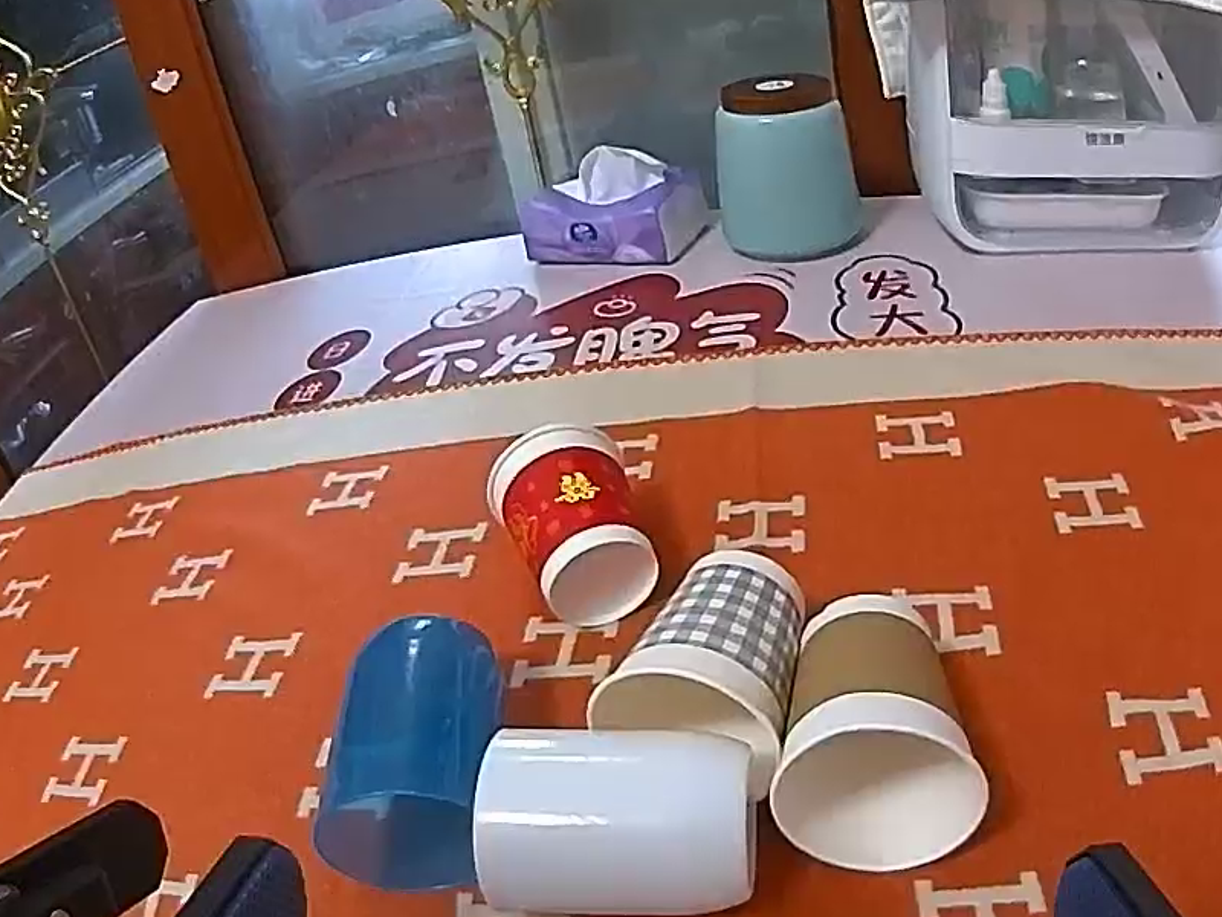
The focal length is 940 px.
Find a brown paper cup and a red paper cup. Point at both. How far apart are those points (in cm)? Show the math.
Brown paper cup: pixel (880, 787), depth ≈ 33.2 cm
Red paper cup: pixel (558, 483), depth ≈ 43.9 cm
Offset across the image ≈ 17.9 cm
Depth offset = 43.9 - 33.2 = 10.7 cm
Distance = √(offset across the image² + depth offset²) = √(17.9² + 10.7²) = 20.9 cm
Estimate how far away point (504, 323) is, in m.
0.731
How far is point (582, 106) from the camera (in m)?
0.840
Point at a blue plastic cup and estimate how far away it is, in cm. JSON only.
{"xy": [422, 697], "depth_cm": 35.8}
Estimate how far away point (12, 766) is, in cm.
44.3
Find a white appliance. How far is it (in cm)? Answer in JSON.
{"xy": [1059, 22], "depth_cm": 57.3}
